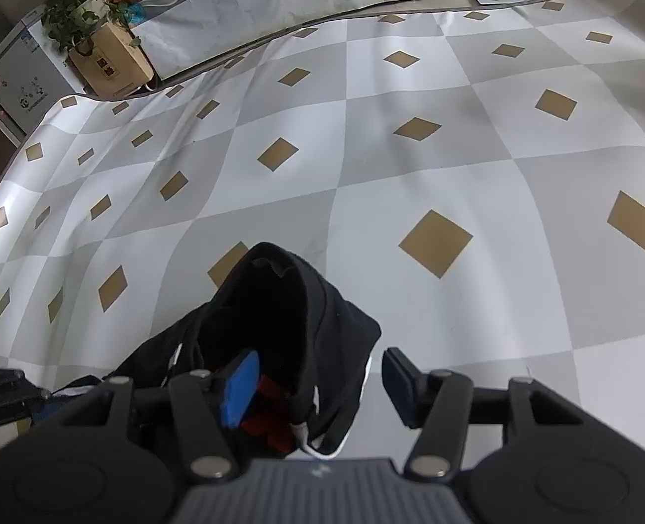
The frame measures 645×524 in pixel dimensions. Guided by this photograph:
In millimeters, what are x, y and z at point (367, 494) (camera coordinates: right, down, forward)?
(7, 36, 49)

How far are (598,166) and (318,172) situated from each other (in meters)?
0.29

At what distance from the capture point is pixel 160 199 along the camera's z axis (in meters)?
0.48

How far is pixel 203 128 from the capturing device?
554 millimetres

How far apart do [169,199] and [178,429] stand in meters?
0.46

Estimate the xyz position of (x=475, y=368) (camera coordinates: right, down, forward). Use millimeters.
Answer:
(94, 65, 209)

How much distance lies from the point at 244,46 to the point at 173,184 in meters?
1.15

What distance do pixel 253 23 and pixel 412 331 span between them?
4.808 ft

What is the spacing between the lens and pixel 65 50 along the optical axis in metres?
1.17

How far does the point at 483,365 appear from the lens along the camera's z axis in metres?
0.21

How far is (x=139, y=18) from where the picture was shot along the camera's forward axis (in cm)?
117.1

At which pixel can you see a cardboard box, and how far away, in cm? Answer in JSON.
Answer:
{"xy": [113, 57], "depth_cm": 120.7}

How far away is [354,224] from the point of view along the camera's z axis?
301 millimetres

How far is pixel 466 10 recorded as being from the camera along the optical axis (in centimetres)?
57.7

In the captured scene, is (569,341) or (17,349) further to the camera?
(17,349)

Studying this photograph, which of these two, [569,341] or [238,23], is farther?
[238,23]

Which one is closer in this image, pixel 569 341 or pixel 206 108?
pixel 569 341

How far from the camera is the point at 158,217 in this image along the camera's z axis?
1.467ft
